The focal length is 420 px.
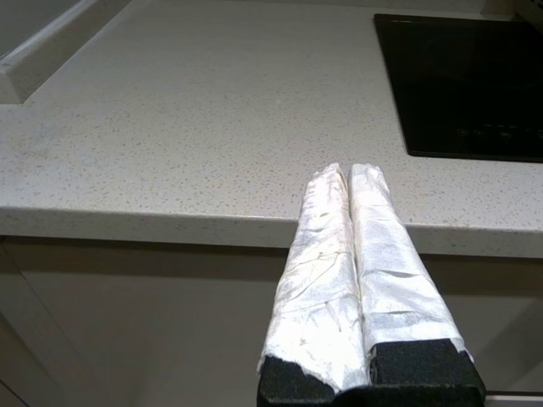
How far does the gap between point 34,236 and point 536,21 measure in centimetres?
80.9

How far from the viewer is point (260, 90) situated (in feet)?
1.802

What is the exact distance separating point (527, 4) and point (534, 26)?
0.052 meters

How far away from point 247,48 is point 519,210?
0.454m

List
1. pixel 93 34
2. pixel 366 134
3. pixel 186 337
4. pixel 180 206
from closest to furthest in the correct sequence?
1. pixel 180 206
2. pixel 366 134
3. pixel 186 337
4. pixel 93 34

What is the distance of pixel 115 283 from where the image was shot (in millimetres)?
507

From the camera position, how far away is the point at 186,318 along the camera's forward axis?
0.538 m

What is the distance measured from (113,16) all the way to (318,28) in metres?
0.358

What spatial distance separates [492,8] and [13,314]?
0.949 m

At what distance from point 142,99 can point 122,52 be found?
5.98 inches

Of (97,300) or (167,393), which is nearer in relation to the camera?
(97,300)

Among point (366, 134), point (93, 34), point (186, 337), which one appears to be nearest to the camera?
point (366, 134)

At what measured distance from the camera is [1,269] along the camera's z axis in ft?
1.703

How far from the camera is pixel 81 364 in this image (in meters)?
0.664

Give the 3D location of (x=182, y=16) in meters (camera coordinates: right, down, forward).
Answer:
(-0.156, -0.332, 0.749)

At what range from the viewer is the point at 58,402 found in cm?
77.4

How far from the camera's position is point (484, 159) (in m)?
0.435

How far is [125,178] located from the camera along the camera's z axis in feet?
1.391

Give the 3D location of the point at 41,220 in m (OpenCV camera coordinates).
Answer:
(-0.216, 0.016, 0.410)

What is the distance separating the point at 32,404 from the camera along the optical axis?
775mm

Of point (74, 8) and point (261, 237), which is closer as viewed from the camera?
point (261, 237)

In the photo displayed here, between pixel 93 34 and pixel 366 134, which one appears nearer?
pixel 366 134

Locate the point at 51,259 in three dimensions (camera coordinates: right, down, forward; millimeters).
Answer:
(-250, 64, 493)
